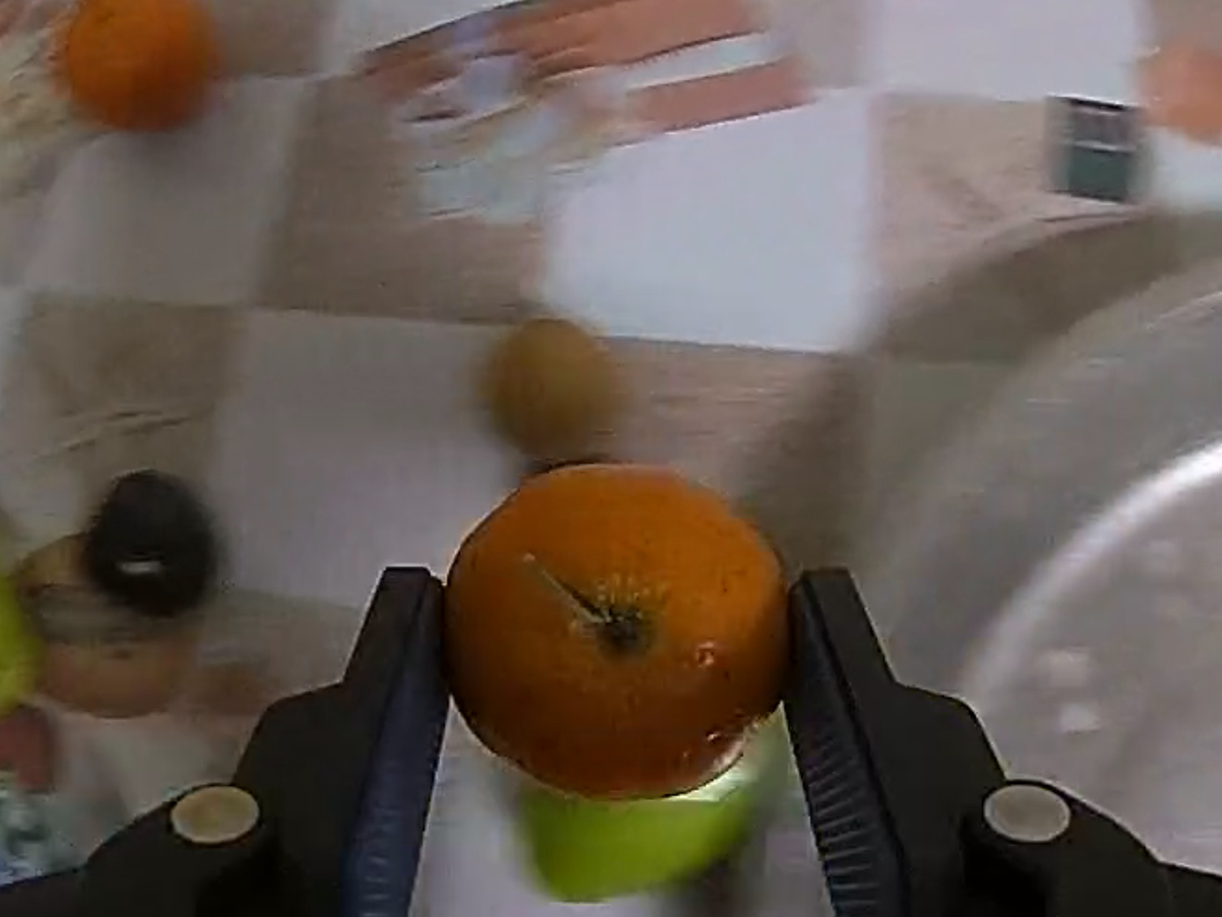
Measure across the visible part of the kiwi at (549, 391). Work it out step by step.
Physical size ≈ 2.6 cm
Edge pixels: (482, 403), (622, 379)
Size in pixels = sqrt((622 - 482)^2 + (403 - 379)^2) = 142 px
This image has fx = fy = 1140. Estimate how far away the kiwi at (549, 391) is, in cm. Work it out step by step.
Depth = focal length * physical size / size in pixels = 1140 * 2.6 / 142 = 20.9 cm
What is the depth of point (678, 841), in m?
0.17
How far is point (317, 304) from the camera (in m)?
0.25
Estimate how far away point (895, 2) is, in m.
0.26
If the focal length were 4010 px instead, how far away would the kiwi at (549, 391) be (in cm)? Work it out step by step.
Depth = focal length * physical size / size in pixels = 4010 * 2.6 / 142 = 73.4 cm
